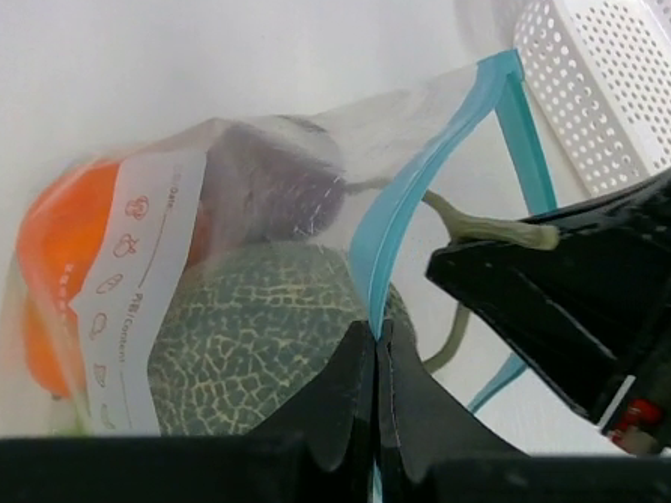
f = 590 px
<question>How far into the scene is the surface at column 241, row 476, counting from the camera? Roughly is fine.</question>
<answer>about 3 centimeters</answer>
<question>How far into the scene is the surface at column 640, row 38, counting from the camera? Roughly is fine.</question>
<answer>about 55 centimeters</answer>
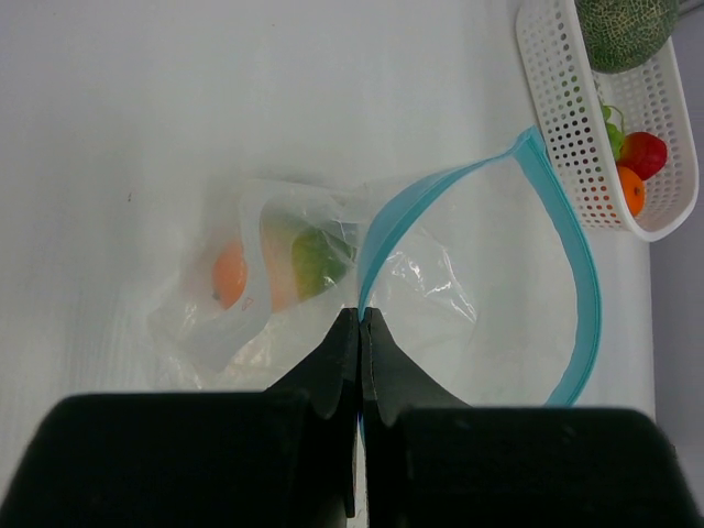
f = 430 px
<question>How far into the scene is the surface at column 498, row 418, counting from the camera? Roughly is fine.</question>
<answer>about 3 centimeters</answer>
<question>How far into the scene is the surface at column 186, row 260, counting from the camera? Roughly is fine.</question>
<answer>about 30 centimeters</answer>
